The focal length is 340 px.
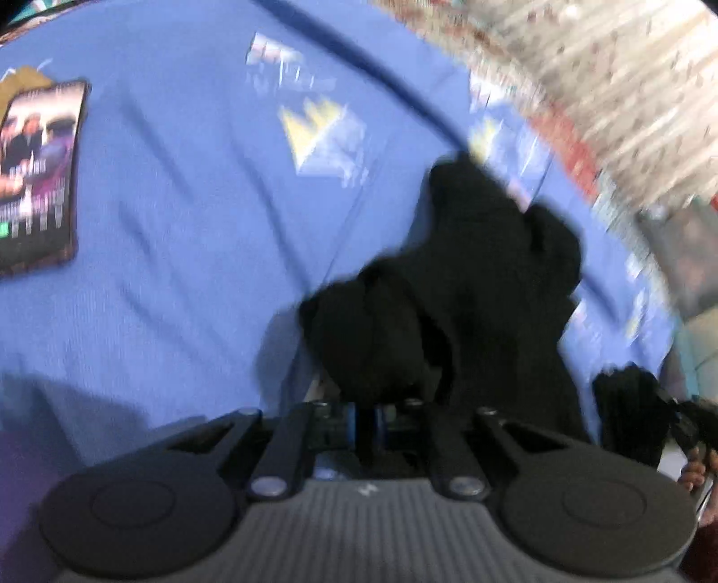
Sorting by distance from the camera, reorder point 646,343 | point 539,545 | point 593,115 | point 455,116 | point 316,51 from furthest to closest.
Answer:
point 593,115
point 646,343
point 455,116
point 316,51
point 539,545

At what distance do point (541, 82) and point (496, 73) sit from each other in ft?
2.445

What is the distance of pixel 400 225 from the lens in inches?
11.11

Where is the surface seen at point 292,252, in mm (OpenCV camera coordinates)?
(-46, -34, 199)

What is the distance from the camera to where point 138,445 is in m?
0.111

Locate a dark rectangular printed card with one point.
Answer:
(37, 174)

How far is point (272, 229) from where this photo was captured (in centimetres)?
19.5

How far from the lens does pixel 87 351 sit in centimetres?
11.2

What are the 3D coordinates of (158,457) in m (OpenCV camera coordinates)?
(-0.049, 0.035, 0.061)

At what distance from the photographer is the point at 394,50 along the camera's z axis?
40.7cm

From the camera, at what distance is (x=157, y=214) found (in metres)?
0.153

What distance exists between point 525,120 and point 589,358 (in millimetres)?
434

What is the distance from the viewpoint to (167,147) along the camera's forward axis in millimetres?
169

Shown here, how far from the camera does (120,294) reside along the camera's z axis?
0.426ft

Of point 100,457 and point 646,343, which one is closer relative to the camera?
point 100,457

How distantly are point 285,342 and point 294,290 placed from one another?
0.032 m

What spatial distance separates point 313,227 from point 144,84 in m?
0.190

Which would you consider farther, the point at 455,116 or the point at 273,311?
the point at 455,116
